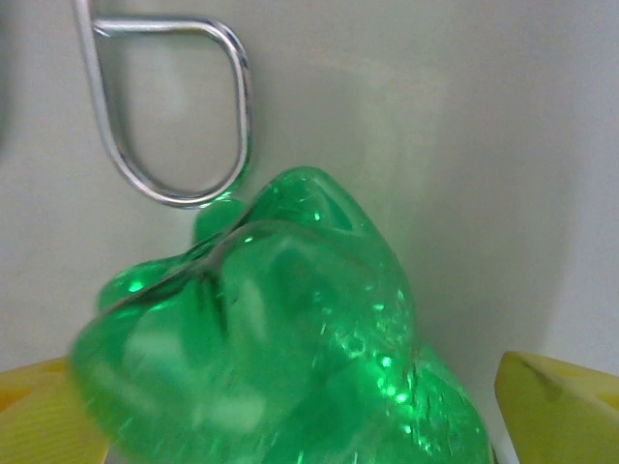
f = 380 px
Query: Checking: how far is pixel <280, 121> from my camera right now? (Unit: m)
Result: The camera is 0.100 metres from pixel <280, 121>.
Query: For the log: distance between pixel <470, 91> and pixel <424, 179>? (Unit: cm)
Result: About 2.5 centimetres, straight-line.
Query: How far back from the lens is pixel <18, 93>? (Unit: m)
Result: Approximately 0.097 metres.
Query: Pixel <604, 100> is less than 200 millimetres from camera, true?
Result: Yes.
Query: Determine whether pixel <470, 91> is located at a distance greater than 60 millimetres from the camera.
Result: Yes.
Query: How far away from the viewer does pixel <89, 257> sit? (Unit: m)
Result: That's 0.110 metres.
